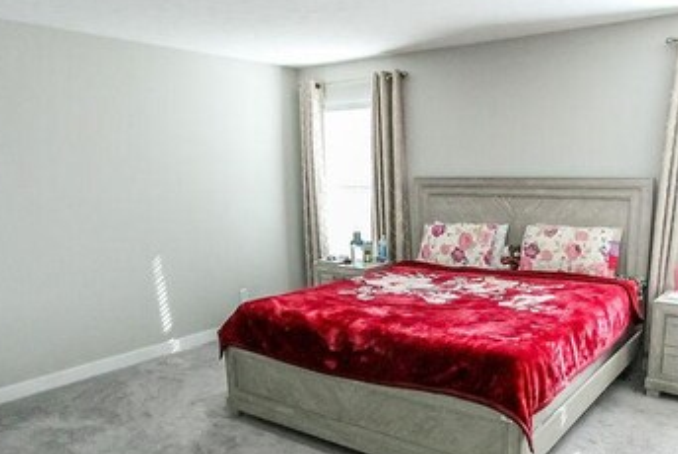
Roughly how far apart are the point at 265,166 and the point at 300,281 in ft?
3.96

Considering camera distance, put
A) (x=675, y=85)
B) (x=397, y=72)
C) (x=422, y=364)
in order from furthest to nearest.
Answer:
(x=397, y=72)
(x=675, y=85)
(x=422, y=364)

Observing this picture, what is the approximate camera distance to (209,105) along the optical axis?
515 centimetres

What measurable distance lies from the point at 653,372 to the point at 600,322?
783 mm

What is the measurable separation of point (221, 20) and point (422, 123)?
180 cm

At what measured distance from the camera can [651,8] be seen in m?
3.53

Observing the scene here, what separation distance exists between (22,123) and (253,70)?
6.60 feet

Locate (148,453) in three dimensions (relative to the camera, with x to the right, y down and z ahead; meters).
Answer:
(-1.00, 1.22, 3.10)

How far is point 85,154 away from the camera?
4.40 meters

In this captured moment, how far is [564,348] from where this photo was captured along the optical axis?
261 centimetres

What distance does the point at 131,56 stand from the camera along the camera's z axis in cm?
463

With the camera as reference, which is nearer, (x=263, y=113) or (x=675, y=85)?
(x=675, y=85)

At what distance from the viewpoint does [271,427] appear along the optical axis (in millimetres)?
3317

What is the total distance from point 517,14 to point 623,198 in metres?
1.40

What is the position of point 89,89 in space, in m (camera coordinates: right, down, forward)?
(-1.69, -0.92, 4.42)

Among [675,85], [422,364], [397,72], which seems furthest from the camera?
[397,72]

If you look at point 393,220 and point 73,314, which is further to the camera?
point 393,220

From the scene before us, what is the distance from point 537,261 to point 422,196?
4.13ft

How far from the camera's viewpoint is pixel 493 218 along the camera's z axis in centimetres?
448

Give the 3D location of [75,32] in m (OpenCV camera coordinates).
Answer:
(-1.73, -1.27, 4.35)

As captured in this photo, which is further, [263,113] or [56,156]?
[263,113]

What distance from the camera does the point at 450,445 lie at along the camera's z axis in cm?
249

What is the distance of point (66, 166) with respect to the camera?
4.30 m
